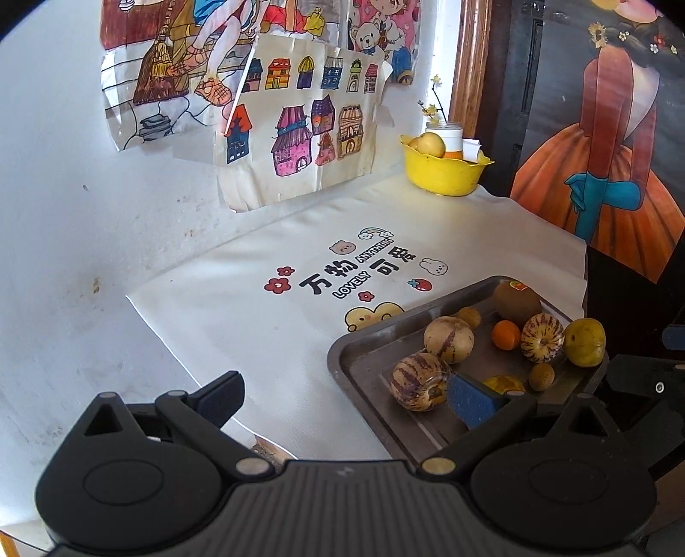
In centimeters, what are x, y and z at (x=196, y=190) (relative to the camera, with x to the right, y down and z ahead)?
(-19.8, -14.2, 37.2)

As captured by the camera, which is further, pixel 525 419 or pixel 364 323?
pixel 364 323

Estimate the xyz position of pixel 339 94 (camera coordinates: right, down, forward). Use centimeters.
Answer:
(-1.1, -35.3, 47.1)

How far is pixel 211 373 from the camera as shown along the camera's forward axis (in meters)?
0.276

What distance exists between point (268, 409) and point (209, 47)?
409mm

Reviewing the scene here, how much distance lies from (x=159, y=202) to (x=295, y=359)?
0.848ft

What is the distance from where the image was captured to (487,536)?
0.126ft

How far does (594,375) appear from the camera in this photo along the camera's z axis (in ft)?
0.917

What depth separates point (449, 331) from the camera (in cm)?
28.6

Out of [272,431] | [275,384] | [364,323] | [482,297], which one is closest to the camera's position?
[272,431]

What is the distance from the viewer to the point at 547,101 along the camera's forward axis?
65.1 centimetres

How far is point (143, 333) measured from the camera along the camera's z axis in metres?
0.387

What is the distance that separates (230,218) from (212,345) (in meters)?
0.217

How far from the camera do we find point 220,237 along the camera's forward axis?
44.1 cm

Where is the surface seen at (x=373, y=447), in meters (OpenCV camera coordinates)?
(0.022, 0.119, 0.232)

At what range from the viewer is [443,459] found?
0.201 ft

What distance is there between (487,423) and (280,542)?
0.195ft

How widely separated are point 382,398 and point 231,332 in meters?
0.166

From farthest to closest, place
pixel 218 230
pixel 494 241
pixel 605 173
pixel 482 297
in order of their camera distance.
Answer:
pixel 605 173
pixel 494 241
pixel 218 230
pixel 482 297

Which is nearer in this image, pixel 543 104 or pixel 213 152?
pixel 213 152

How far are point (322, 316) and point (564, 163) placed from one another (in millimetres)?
877

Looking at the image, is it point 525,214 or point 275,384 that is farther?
point 525,214

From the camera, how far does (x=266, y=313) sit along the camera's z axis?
1.130 ft
